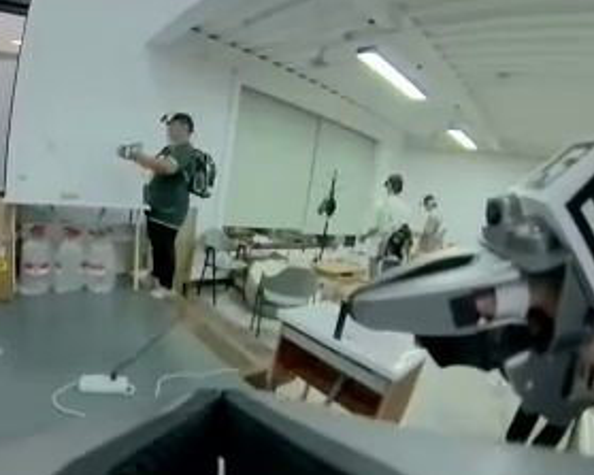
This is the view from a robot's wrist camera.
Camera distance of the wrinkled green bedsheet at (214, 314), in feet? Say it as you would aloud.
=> No wrinkled green bedsheet in this image
Point to a person.
=> (179, 201)
